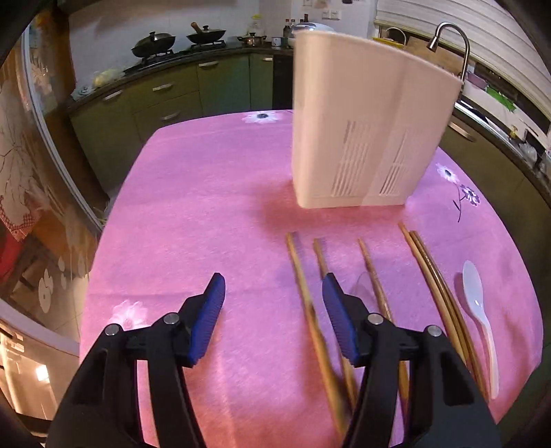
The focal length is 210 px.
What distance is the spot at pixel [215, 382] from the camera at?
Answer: 0.108 meters
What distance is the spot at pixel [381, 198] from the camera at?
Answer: 0.199 meters
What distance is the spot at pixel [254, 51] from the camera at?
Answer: 1.085 meters
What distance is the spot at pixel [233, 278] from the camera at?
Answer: 0.159 meters
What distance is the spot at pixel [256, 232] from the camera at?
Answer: 0.187 meters
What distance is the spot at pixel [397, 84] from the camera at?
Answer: 0.102 meters
